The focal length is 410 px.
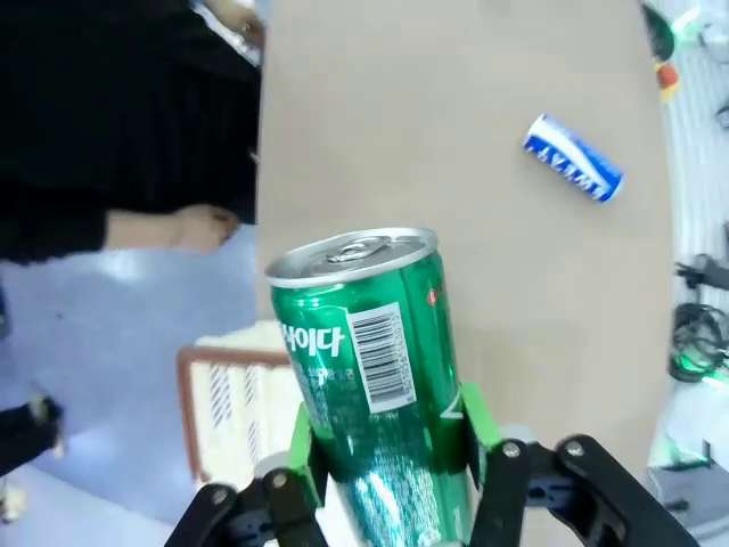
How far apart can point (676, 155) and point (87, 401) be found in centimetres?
241.8

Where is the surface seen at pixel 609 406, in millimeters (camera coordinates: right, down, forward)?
(344, 177, 494)

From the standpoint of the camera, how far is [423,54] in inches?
19.96

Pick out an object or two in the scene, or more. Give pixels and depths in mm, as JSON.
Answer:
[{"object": "green can", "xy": [366, 331], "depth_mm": 100}]

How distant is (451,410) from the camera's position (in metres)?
0.116

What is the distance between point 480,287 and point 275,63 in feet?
1.412

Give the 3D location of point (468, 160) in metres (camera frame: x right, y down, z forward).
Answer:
(0.133, -0.156, 0.507)

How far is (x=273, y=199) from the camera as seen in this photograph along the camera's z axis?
0.547 metres

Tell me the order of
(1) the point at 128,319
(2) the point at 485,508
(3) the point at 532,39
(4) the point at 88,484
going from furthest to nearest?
1. (4) the point at 88,484
2. (1) the point at 128,319
3. (3) the point at 532,39
4. (2) the point at 485,508

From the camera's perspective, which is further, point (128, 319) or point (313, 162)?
point (128, 319)

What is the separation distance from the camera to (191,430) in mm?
367

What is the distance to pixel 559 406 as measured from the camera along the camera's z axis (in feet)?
1.657

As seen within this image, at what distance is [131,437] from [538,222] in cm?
196.1

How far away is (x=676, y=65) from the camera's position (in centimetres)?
55.8

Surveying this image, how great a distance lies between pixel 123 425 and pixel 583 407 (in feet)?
6.377

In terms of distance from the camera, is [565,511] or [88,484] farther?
[88,484]

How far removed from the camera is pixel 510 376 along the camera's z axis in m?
0.513

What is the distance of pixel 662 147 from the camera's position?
46.3 cm
